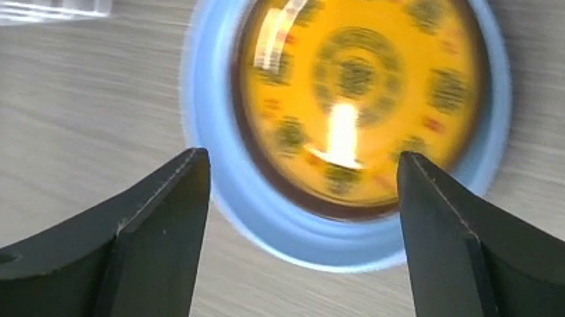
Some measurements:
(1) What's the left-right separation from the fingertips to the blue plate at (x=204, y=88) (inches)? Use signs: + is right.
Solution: -2.6
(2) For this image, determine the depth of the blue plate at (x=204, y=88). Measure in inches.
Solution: 13.9
